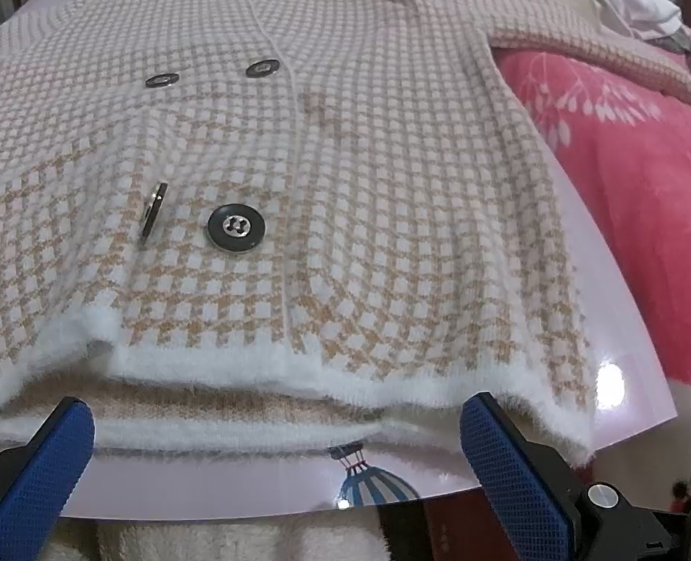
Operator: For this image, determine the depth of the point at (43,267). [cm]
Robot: 16.9 centimeters
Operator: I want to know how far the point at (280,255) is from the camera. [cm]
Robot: 19.4 centimeters
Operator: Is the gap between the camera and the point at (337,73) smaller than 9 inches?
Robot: no
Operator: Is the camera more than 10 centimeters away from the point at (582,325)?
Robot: yes
